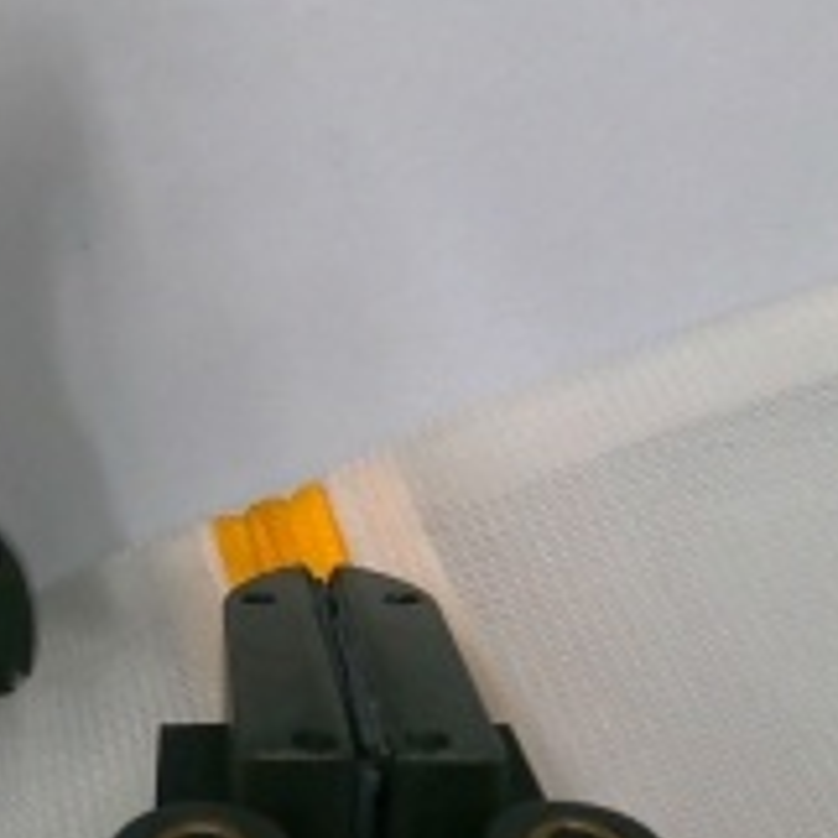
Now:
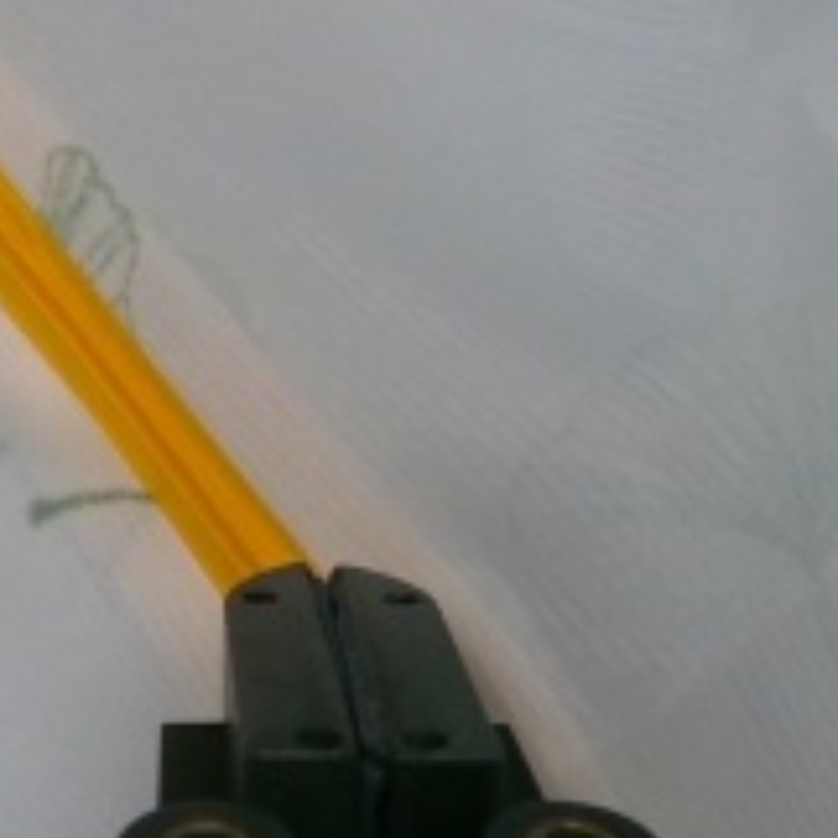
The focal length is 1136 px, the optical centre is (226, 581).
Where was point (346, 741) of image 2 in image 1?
on the gripper
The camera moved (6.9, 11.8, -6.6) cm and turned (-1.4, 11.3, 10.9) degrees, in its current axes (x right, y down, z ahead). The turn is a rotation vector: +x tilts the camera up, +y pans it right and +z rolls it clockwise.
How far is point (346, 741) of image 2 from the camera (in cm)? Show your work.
Same point in image 1: it moves with the camera, so can't triangulate
Depth by eye ≈ 7.2 cm
